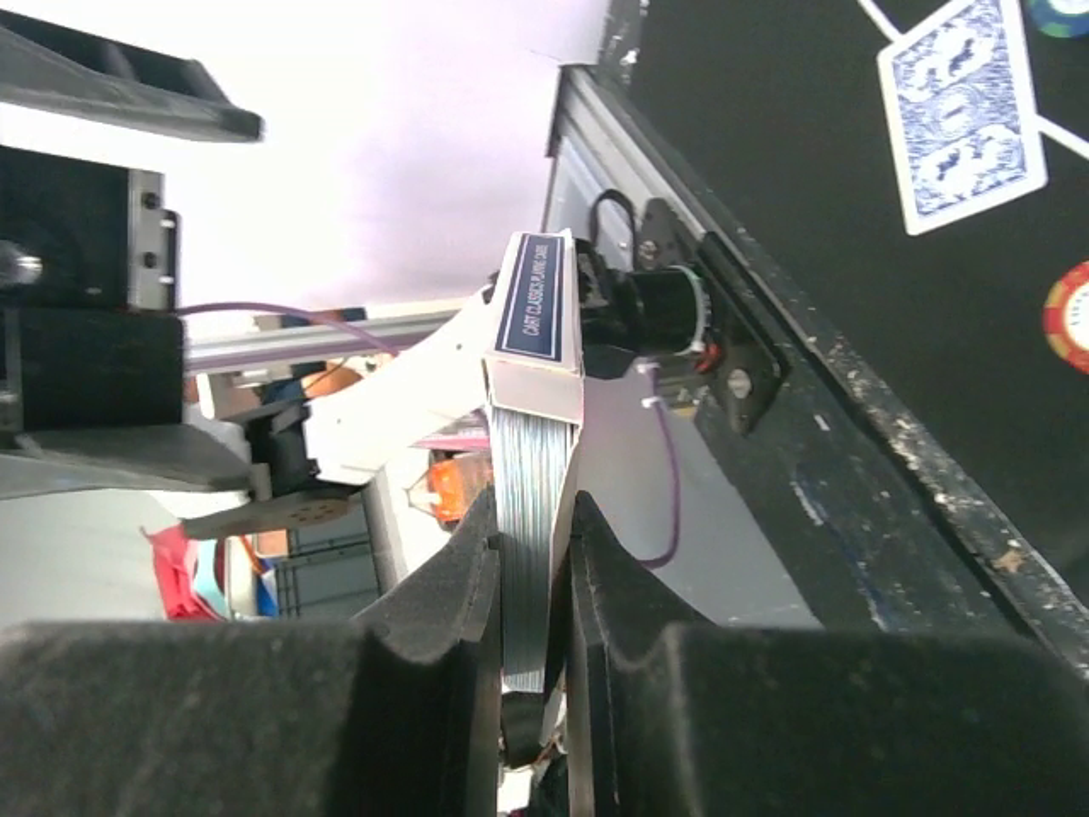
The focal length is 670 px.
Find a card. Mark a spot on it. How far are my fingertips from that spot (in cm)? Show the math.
Where the fingertips would meet: pixel (538, 504), depth ≈ 14.9 cm
Card: pixel (958, 92), depth ≈ 27.9 cm
Ahead = object depth - fingertip depth = 27.9 - 14.9 = 13.0 cm
Right of the fingertips ≈ 17.7 cm
Down from the fingertips ≈ -15.6 cm
Straight-line distance = √(ahead² + right² + down²) = √(13.0² + 17.7² + (-15.6)²) = 26.9 cm
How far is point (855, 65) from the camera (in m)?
0.328
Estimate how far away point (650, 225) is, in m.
0.538
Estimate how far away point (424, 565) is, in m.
0.098
